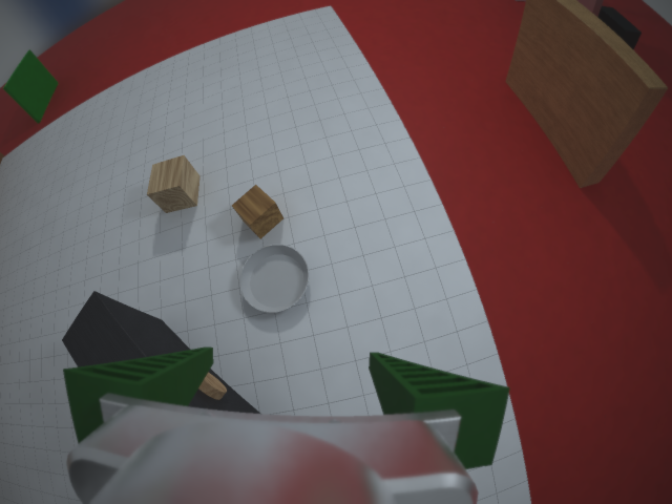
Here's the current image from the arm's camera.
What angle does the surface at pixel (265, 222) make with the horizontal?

90°

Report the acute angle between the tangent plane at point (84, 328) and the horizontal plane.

0°

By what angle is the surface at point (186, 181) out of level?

90°

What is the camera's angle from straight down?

24°

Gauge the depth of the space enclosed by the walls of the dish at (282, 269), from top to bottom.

0.4 in

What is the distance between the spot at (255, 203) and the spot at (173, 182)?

4.5 in

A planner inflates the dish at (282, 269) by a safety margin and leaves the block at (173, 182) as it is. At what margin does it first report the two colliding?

4.7 in

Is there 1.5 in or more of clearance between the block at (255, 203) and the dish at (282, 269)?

no

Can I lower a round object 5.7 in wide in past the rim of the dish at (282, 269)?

no

